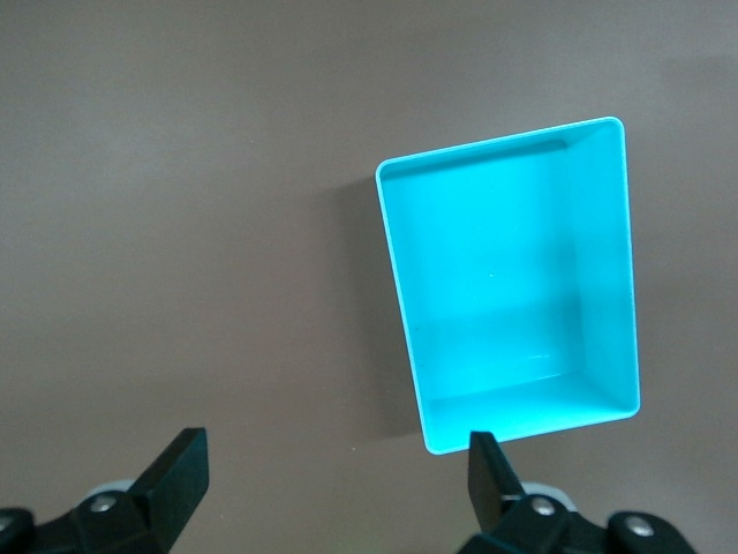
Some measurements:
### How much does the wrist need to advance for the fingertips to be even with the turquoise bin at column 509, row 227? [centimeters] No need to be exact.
approximately 38 cm

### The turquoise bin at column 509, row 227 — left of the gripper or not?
no

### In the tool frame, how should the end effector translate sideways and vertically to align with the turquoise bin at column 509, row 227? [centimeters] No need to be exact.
18 cm right; 8 cm up

